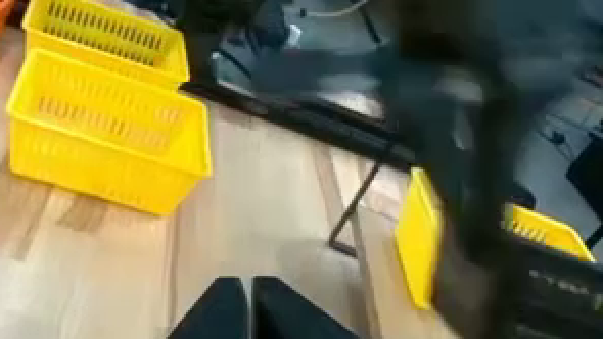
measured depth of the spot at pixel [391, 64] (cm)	27
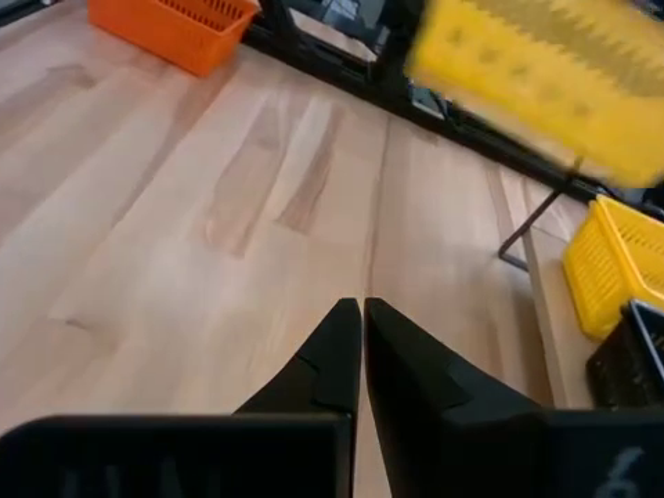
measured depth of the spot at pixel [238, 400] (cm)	25
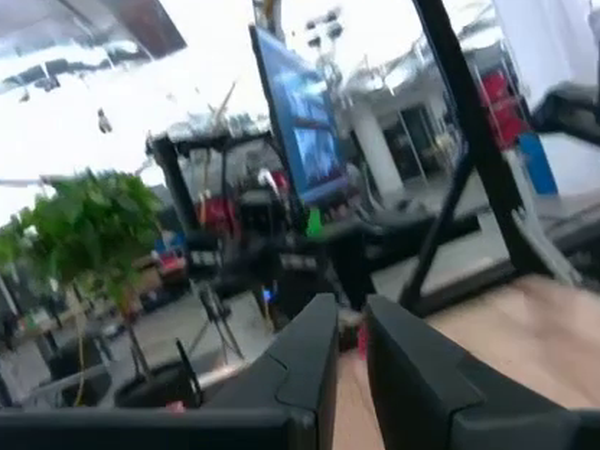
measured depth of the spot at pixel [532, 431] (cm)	4
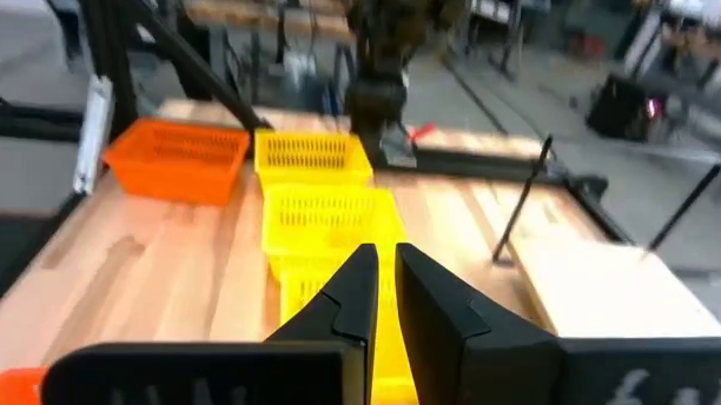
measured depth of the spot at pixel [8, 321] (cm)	32
